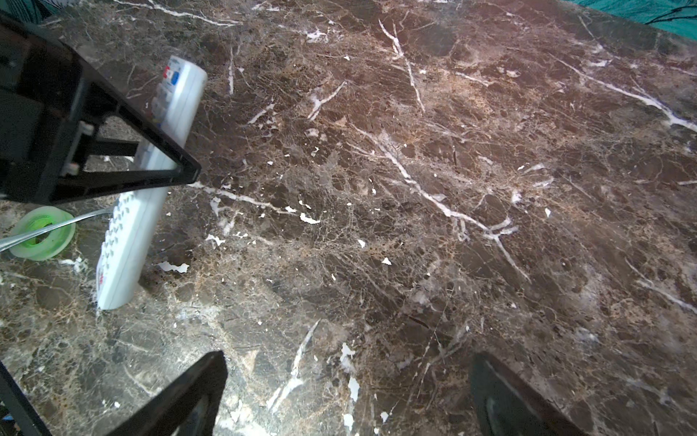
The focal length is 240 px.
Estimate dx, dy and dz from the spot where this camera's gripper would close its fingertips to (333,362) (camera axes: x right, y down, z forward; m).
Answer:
(-0.009, 0.054, 0.105)

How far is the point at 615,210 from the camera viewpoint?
0.773 feet

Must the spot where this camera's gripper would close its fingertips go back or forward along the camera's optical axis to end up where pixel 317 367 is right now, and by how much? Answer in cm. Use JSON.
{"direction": "forward", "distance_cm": 10.4}

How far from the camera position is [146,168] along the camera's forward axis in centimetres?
16.5

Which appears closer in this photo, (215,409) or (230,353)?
(215,409)

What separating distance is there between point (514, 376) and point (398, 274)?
0.147m

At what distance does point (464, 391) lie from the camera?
0.188 metres

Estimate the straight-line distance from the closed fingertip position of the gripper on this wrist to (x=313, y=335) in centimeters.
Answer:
12.2

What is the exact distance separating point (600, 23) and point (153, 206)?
0.561m

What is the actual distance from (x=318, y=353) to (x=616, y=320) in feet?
0.814

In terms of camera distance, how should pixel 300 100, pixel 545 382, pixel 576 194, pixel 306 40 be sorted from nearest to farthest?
pixel 545 382, pixel 576 194, pixel 300 100, pixel 306 40

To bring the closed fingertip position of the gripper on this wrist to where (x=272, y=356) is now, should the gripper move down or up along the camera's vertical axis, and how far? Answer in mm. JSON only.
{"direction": "down", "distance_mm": 51}

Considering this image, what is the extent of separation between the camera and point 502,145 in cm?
26.7

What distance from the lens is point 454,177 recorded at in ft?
0.838

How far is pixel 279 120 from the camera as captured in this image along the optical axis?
0.293 m

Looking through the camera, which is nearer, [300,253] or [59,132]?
[59,132]

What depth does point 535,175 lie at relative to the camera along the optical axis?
0.828ft

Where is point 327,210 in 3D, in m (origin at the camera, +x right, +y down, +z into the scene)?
(-0.018, -0.014, 0.248)

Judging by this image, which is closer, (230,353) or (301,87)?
(230,353)

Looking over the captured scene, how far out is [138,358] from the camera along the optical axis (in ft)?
0.677

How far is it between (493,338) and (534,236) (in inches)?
3.92

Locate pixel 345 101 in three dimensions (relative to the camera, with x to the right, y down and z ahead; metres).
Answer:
(0.000, -0.142, 0.299)

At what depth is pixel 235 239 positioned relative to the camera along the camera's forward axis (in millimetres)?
241

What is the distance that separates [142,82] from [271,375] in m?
0.385

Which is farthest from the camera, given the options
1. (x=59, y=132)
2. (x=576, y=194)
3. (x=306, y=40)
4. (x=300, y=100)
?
(x=306, y=40)

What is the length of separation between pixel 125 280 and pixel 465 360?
10.72 inches

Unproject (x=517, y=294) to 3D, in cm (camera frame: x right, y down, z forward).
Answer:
(14.9, 5.6, 21.2)
